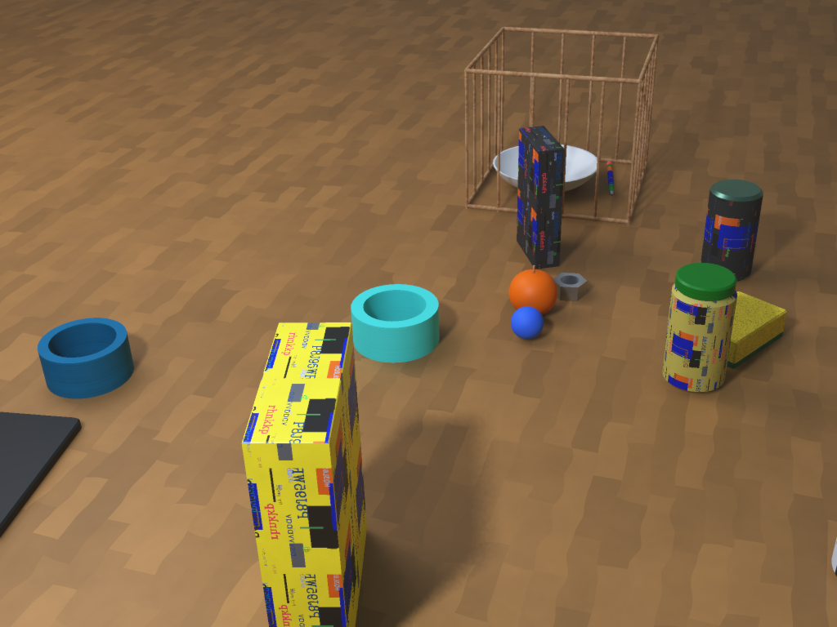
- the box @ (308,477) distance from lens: 0.70 m
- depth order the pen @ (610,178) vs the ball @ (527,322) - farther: The pen
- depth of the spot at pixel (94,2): 2.83 m
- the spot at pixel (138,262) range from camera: 1.43 m
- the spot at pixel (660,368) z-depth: 1.16 m
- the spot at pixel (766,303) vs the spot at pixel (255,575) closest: The spot at pixel (255,575)
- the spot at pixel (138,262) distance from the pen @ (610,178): 0.75 m
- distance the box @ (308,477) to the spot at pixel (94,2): 2.49 m
